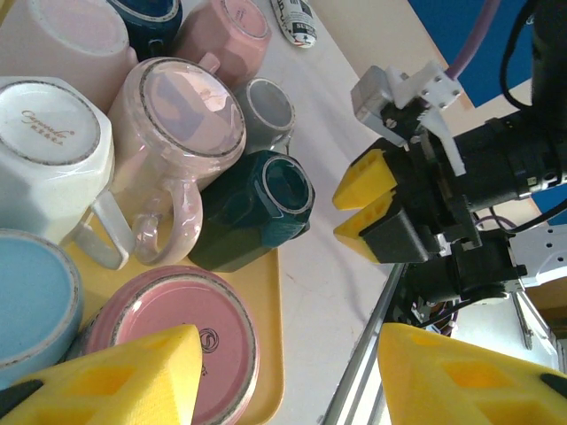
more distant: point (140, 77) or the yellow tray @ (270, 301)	the yellow tray @ (270, 301)
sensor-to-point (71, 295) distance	156 millimetres
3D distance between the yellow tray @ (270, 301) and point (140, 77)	231 millimetres
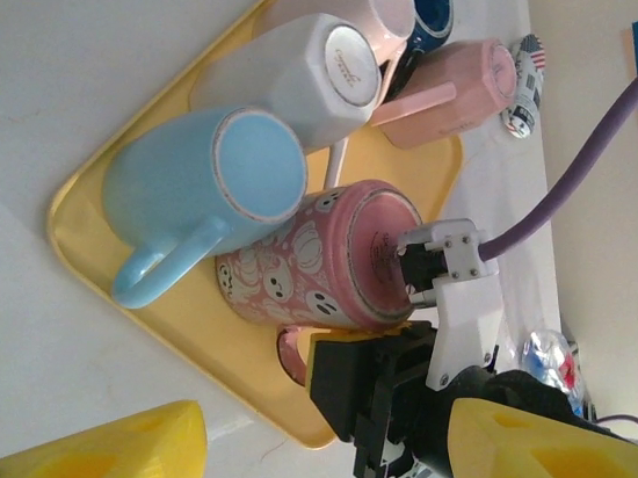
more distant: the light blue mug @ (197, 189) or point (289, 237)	point (289, 237)
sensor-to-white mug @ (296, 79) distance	245 millimetres
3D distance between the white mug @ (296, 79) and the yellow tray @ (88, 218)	141 millimetres
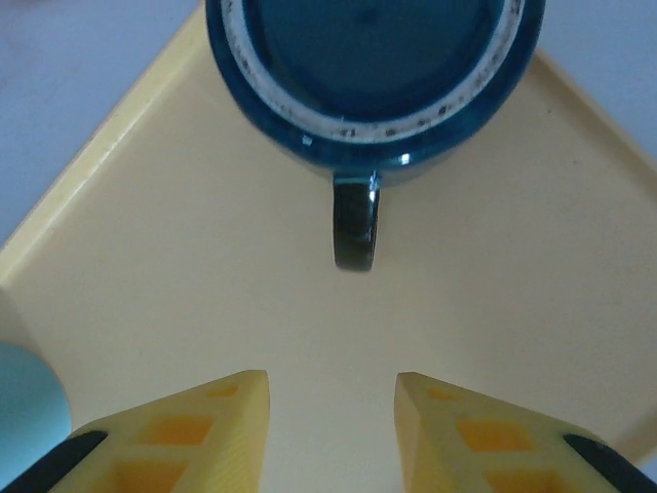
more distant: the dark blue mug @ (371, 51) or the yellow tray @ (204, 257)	the yellow tray
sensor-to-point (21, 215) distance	206 millimetres
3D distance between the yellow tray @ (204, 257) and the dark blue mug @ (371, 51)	129 millimetres
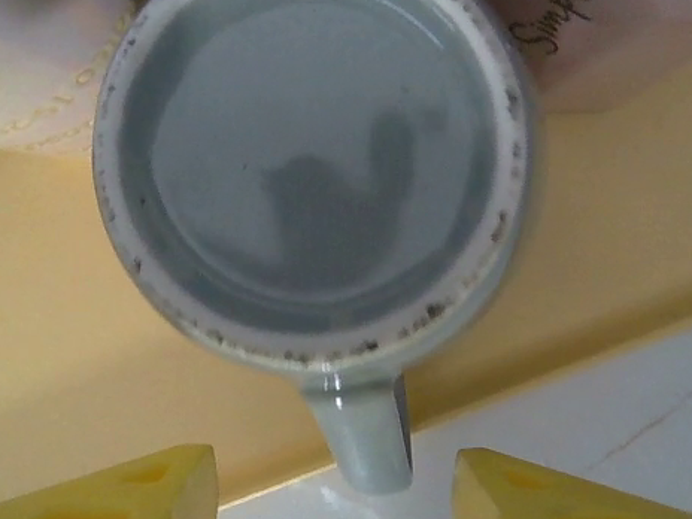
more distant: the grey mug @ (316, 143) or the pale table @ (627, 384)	the pale table
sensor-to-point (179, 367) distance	179 millimetres
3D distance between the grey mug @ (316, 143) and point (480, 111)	20 millimetres
